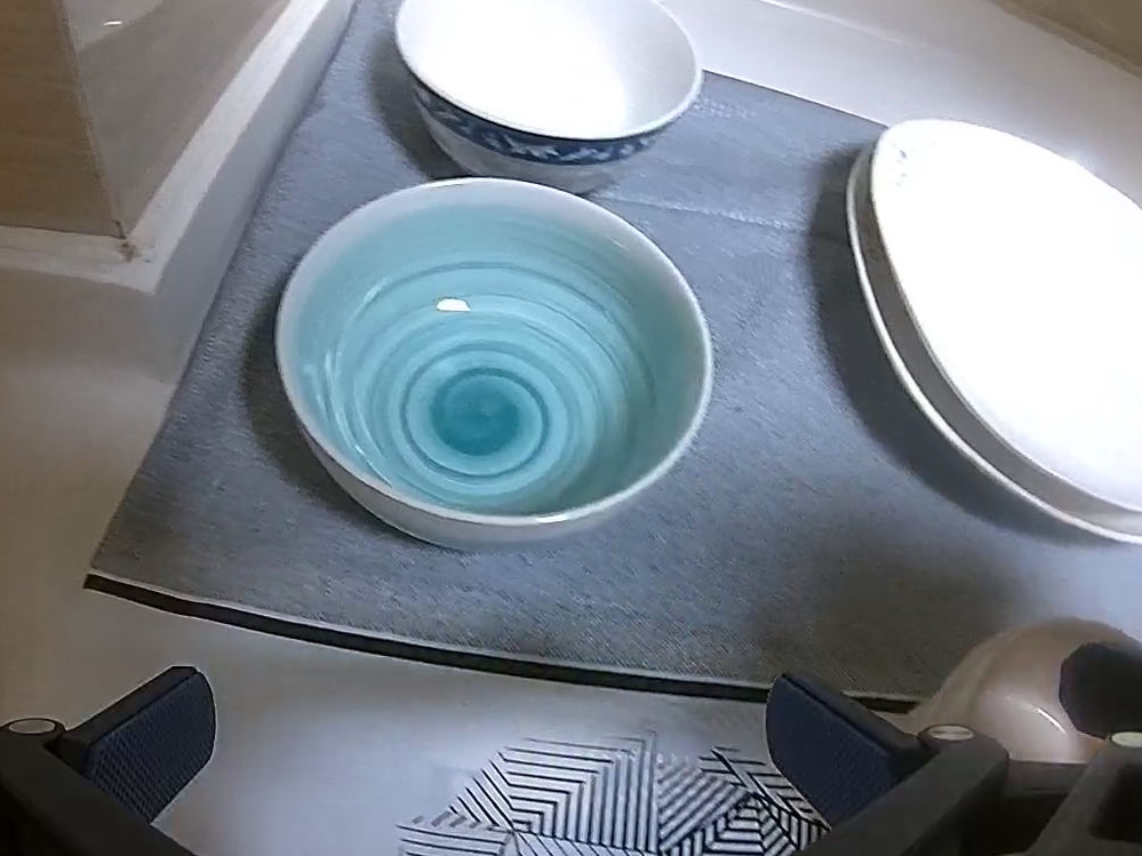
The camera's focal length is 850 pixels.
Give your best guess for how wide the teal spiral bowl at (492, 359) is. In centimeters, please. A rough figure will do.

13

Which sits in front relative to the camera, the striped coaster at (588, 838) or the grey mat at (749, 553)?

striped coaster

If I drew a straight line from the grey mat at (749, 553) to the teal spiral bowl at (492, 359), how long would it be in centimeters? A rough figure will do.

11

